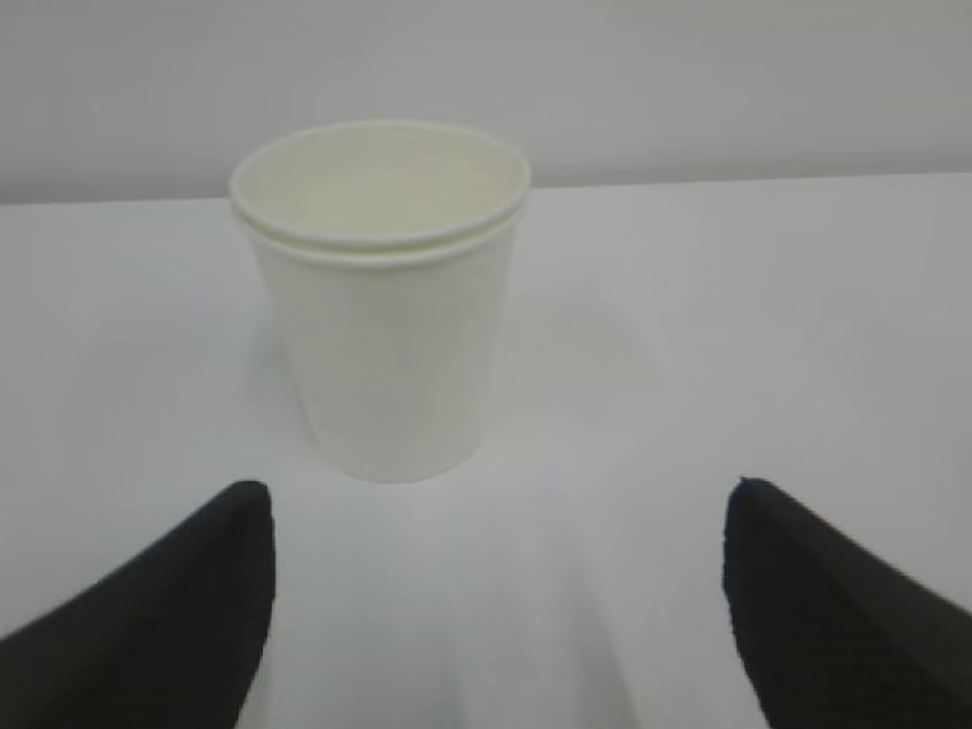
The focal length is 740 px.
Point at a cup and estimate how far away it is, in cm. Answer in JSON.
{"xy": [383, 304], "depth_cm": 16.9}
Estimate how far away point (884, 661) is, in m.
0.071
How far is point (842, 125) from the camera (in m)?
0.406
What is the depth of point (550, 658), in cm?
17.2
